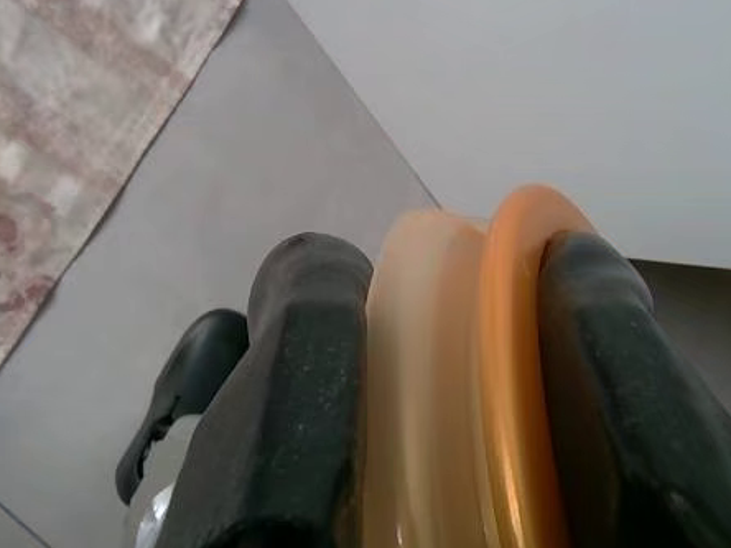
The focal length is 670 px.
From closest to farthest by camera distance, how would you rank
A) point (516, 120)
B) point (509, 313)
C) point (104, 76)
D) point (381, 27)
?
1. point (509, 313)
2. point (516, 120)
3. point (381, 27)
4. point (104, 76)

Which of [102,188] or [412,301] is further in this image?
[102,188]

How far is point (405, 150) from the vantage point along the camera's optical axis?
0.692 meters

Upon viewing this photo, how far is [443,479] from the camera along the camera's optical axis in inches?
2.80

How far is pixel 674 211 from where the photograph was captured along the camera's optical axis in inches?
15.90

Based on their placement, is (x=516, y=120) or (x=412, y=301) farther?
(x=516, y=120)

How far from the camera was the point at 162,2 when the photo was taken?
61.3cm

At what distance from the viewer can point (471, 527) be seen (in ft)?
0.225

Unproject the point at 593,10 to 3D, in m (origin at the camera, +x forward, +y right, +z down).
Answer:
(0.331, 0.118, -0.136)

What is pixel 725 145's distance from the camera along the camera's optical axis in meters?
0.329

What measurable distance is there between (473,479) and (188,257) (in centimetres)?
60.7

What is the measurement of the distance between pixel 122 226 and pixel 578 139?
419 millimetres

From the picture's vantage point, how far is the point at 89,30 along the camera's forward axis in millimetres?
599

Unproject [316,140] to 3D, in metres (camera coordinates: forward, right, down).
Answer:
(0.670, -0.048, -0.134)

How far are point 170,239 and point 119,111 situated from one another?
126 millimetres

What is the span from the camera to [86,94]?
60.6cm

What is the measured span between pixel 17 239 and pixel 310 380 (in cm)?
62.0

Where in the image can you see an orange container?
(468, 427)
